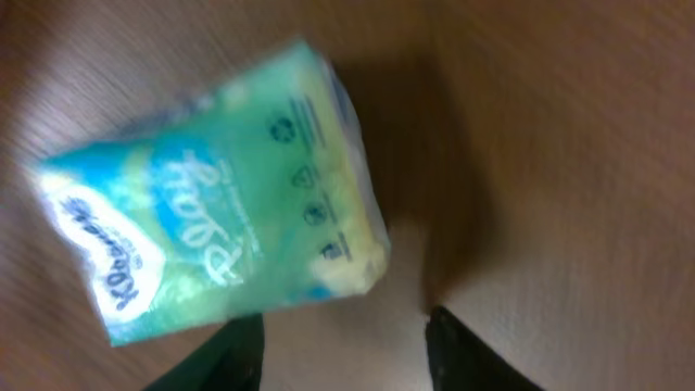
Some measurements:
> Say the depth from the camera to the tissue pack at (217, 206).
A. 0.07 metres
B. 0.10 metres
A
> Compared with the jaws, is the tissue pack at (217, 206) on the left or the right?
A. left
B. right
A
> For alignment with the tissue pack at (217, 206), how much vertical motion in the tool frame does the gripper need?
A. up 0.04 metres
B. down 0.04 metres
A
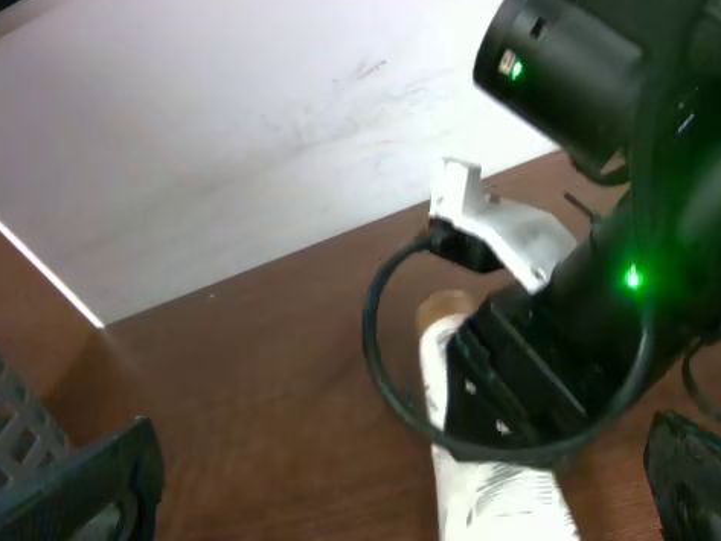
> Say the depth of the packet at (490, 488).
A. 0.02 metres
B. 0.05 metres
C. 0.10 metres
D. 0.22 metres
D
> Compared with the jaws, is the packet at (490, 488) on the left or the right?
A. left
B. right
B
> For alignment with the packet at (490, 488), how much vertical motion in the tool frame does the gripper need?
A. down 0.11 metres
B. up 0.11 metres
A
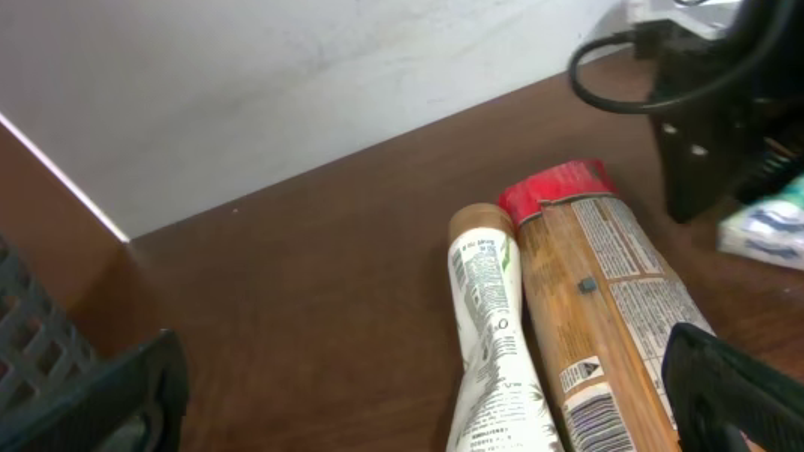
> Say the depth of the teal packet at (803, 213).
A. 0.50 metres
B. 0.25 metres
B
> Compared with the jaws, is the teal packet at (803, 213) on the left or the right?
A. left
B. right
B
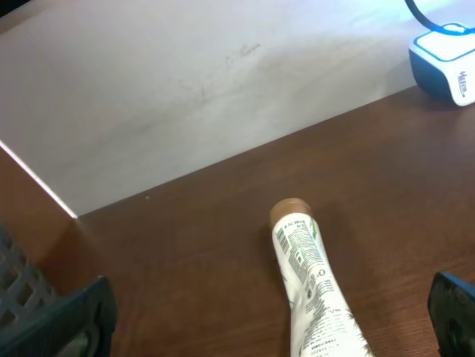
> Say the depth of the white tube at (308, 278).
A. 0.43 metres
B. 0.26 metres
B
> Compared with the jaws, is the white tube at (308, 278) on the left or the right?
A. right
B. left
A
